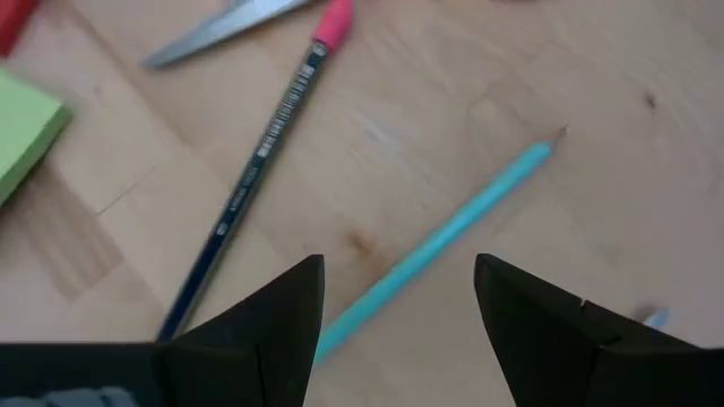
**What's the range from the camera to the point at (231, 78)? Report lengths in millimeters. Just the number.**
151

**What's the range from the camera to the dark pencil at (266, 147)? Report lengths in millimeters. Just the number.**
145

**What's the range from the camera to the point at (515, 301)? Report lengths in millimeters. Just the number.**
82

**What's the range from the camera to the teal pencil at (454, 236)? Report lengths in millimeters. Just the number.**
142

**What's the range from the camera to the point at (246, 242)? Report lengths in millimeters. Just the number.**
143

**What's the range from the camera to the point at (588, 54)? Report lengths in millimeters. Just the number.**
152

